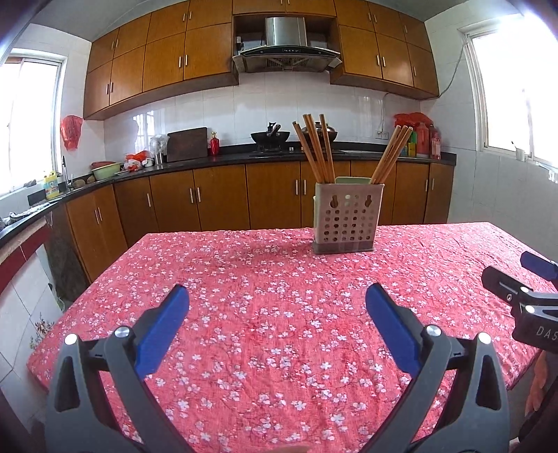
Prompt: Work out how far the spot at pixel 360,117 is from the camera's viewpoint. Report lengths in cm.
Response: By my estimate, the spot at pixel 360,117 is 183 cm from the camera.

Prompt: Which one's further back, the spot at pixel 325,114 or the spot at pixel 372,67?
Response: Of the spot at pixel 325,114 and the spot at pixel 372,67, the more distant from the viewpoint is the spot at pixel 325,114.

Prompt: Between the spot at pixel 133,94 and the spot at pixel 228,325, what's closest to the camera?
Response: For the spot at pixel 133,94 versus the spot at pixel 228,325, closer to the camera is the spot at pixel 228,325.

